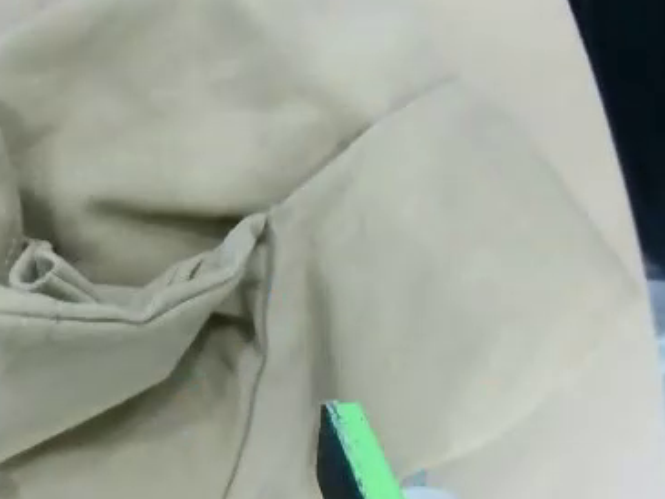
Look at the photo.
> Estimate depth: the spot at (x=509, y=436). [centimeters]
It's about 28.7 centimeters away.
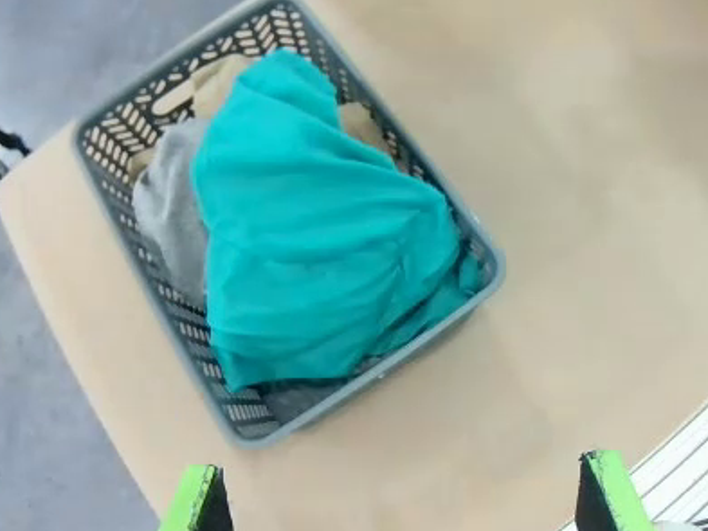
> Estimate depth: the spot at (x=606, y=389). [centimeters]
It's about 52.0 centimeters away.
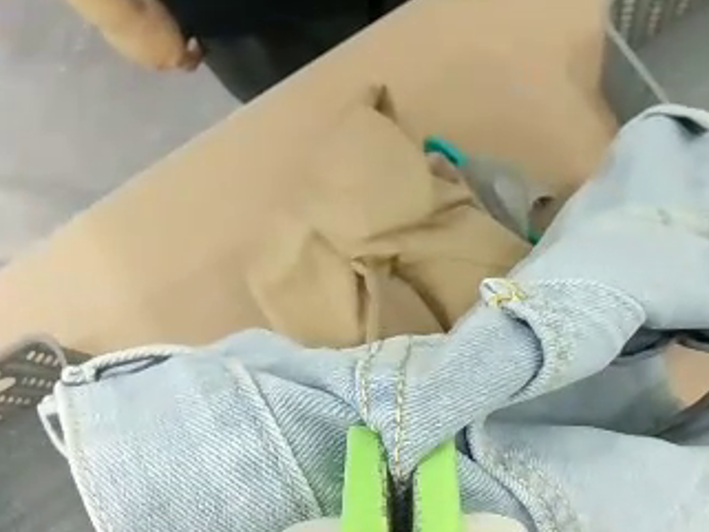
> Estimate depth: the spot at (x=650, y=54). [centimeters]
It's about 60.1 centimeters away.
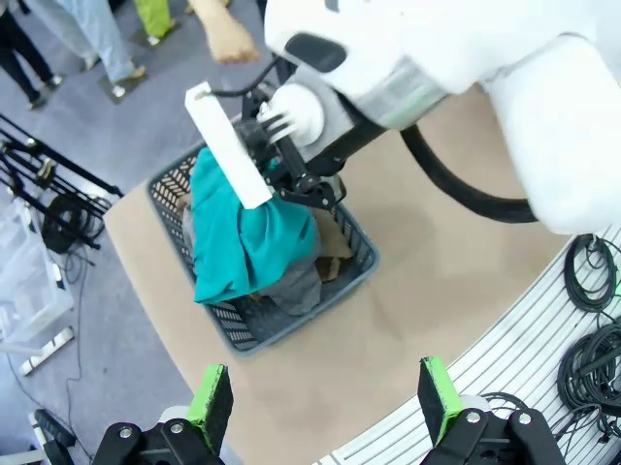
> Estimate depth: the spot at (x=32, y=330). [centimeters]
It's about 139.0 centimeters away.
